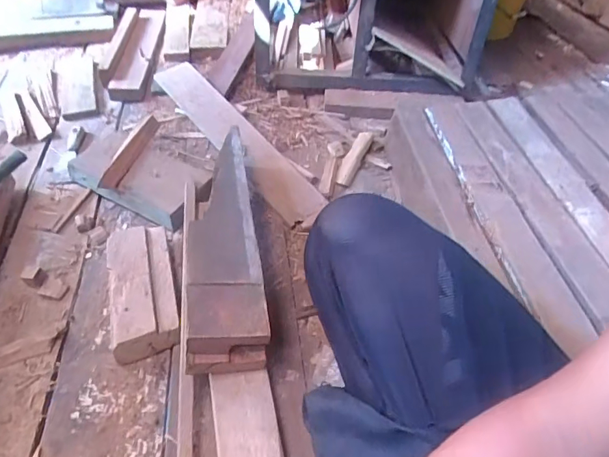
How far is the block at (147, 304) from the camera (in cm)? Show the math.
Edges: (139, 226), (146, 358)
Real size ≈ 23.0 cm
Apparent size = √((146 - 139)² + (358 - 226)²) = 132 px
Focal length ≈ 460 px
Depth = focal length · real size / apparent size = 460 · 23.0 / 132 = 80.2 cm
